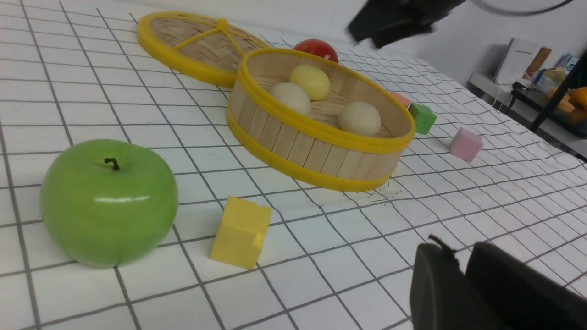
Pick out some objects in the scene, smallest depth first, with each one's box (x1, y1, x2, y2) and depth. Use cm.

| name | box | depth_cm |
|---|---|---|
| green apple | [40, 139, 178, 267] | 23.3 |
| yellow cube | [210, 196, 271, 270] | 29.4 |
| round bamboo steamer basket | [227, 49, 415, 192] | 40.5 |
| white egg | [269, 82, 311, 116] | 44.6 |
| white egg | [338, 101, 381, 136] | 47.7 |
| round bamboo steamer basket | [138, 11, 271, 88] | 55.4 |
| red apple | [293, 39, 338, 63] | 60.2 |
| pink cube | [449, 127, 483, 163] | 62.0 |
| green cube | [408, 103, 437, 135] | 63.9 |

